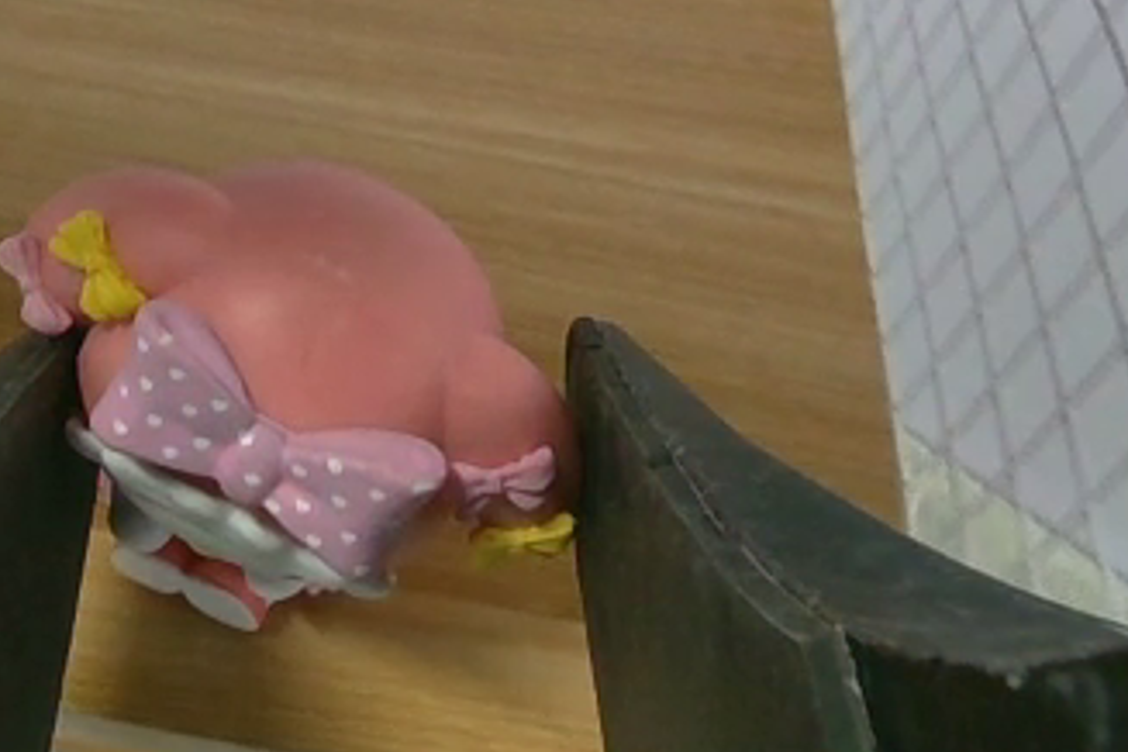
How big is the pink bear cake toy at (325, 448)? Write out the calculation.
Actual size ~ 4.0 cm
Endpoints: (221, 177), (382, 596)
Size in the image = sqrt((382 - 221)**2 + (596 - 177)**2) = 449 px
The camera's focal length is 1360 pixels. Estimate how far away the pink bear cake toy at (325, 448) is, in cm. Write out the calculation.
Depth = focal length * actual size / size in the image = 1360 * 4.0 / 449 = 12.1 cm
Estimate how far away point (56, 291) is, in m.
0.12
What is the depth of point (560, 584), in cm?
16.5
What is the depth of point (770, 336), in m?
0.20
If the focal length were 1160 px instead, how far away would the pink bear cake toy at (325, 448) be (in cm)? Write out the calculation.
Depth = focal length * actual size / size in the image = 1160 * 4.0 / 449 = 10.3 cm
